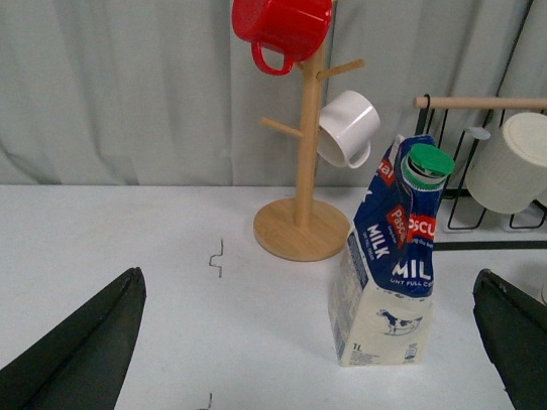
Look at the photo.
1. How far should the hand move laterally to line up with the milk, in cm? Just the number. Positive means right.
8.6
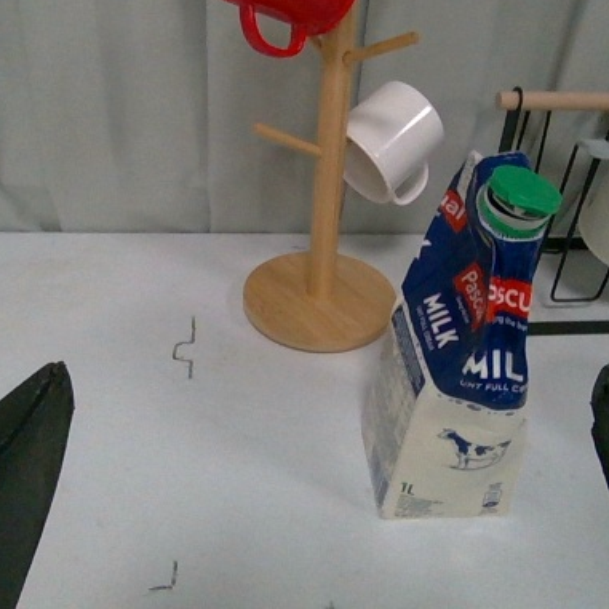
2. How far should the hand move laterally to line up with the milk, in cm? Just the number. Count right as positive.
8.6
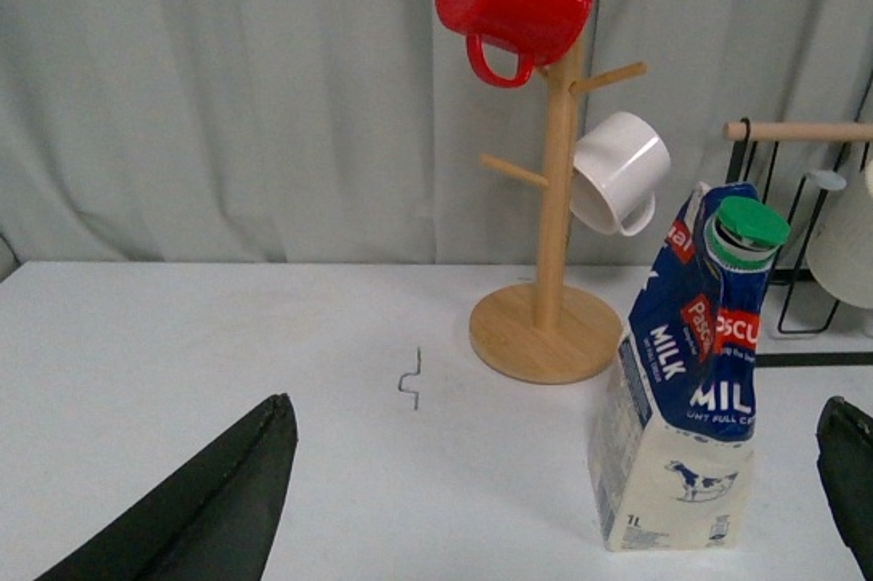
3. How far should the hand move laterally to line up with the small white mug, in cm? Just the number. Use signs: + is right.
8.7
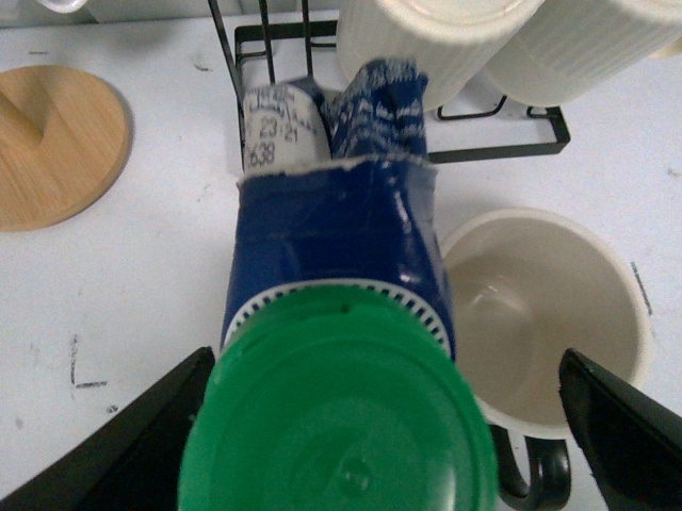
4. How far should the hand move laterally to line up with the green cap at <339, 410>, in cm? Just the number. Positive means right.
-0.9
